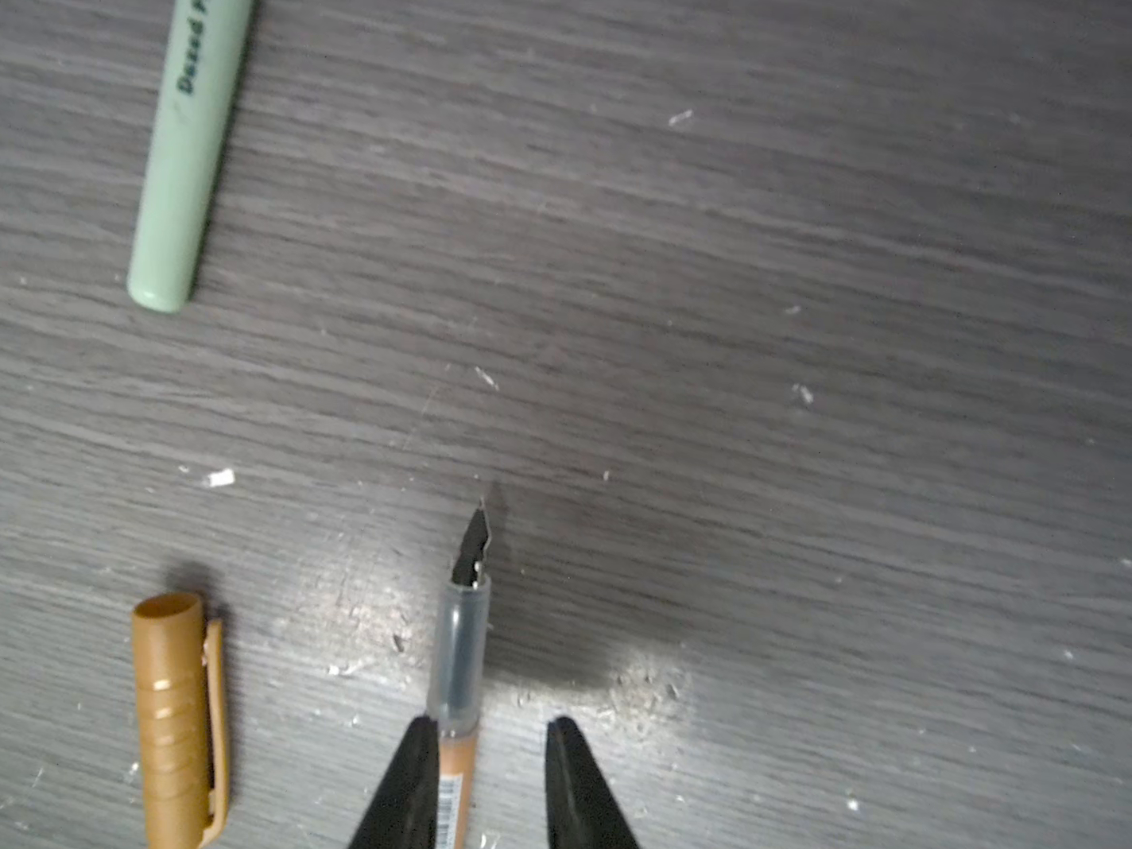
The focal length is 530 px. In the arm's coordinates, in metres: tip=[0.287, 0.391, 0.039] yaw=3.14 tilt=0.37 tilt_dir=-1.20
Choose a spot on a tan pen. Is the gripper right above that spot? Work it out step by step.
Tan pen: at (468, 596)
Going straight down, the gripper lands at: (504, 670)
Offset right in the picture: about -0.006 m
Offset up in the picture: about 0.019 m
Picture right, in the arm's axes = (cos(yaw), sin(yaw)) = (cos(3.14), sin(3.14)) = (-1.000, 0.002)
Picture up, in the arm's axes = (-sin(yaw), cos(yaw)) = (-0.002, -1.000)
Move = offset right * picture right + offset up * picture up = -0.006 * (-1.000, 0.002) + 0.019 * (-0.002, -1.000) = (0.006, -0.019) m
New position = tip + move = (0.287, 0.391) + (0.006, -0.019) = (0.293, 0.372) m
Distance to move = sqrt(0.006^2 + (-0.019)^2) = 0.01992 m
Lined up (within 0.02 m)? 0.01992 < 0.02, so yes
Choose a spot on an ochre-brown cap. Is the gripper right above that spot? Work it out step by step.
Ochre-brown cap: at (176, 642)
Going straight down, the gripper lands at: (504, 670)
Offset right in the picture: about -0.067 m
Offset up in the picture: about 0.009 m
Picture right, in the arm's axes = (cos(yaw), sin(yaw)) = (cos(3.14), sin(3.14)) = (-1.000, 0.002)
Picture up, in the arm's axes = (-sin(yaw), cos(yaw)) = (-0.002, -1.000)
Move = offset right * picture right + offset up * picture up = -0.067 * (-1.000, 0.002) + 0.009 * (-0.002, -1.000) = (0.067, -0.009) m
New position = tip + move = (0.287, 0.391) + (0.067, -0.009) = (0.354, 0.382) m
Distance to move = sqrt(0.067^2 + (-0.009)^2) = 0.068 m
Lined up (within 0.02 m)? 0.068 >= 0.02, so no
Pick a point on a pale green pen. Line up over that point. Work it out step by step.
Pale green pen: at (188, 195)
Going straight down, the gripper lands at: (504, 670)
Offset right in the picture: about -0.058 m
Offset up in the picture: about 0.092 m
Picture right, in the arm's axes = (cos(yaw), sin(yaw)) = (cos(3.14), sin(3.14)) = (-1.000, 0.002)
Picture up, in the arm's axes = (-sin(yaw), cos(yaw)) = (-0.002, -1.000)
Move = offset right * picture right + offset up * picture up = -0.058 * (-1.000, 0.002) + 0.092 * (-0.002, -1.000) = (0.058, -0.092) m
New position = tip + move = (0.287, 0.391) + (0.058, -0.092) = (0.345, 0.299) m
Distance to move = sqrt(0.058^2 + (-0.092)^2) = 0.109 m
Already lined up (within 0.02 m)? 0.109 >= 0.02, so no
